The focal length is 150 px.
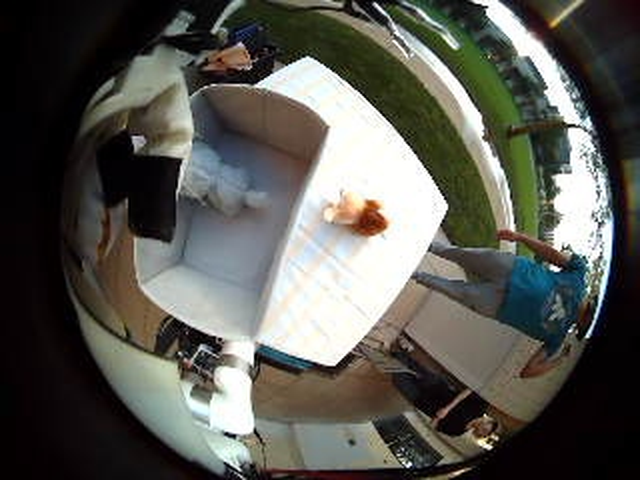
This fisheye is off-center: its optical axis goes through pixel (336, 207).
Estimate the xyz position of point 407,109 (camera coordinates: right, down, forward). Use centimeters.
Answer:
(79.2, -119.9, 127.2)

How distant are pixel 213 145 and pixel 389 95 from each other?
5.586 feet

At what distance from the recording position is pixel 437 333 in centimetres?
109.9

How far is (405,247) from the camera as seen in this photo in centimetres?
42.9

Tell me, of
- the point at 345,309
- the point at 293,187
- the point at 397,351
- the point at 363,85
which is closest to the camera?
the point at 293,187

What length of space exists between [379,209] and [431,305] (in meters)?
1.794

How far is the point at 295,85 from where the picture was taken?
1.006ft

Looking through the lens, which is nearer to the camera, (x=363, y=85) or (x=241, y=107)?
(x=241, y=107)

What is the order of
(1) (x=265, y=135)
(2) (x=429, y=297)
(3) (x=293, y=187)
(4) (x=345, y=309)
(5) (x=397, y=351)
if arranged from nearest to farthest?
1. (1) (x=265, y=135)
2. (3) (x=293, y=187)
3. (4) (x=345, y=309)
4. (5) (x=397, y=351)
5. (2) (x=429, y=297)

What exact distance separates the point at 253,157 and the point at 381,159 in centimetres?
32.4

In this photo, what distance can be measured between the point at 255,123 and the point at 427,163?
5.479ft

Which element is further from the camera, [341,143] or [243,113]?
[341,143]

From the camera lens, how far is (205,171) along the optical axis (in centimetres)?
18.3

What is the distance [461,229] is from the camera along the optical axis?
158.2 cm

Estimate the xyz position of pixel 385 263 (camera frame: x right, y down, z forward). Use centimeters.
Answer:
(14.8, 12.1, 40.9)

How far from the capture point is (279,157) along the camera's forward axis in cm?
30.1

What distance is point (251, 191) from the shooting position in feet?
0.810

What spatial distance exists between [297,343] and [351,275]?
0.835ft

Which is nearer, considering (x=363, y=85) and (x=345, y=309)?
(x=345, y=309)

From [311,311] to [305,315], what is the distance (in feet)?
0.064

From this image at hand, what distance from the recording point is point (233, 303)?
0.737ft

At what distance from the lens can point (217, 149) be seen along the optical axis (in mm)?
256

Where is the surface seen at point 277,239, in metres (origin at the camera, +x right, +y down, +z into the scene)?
(-0.120, 0.039, 0.309)
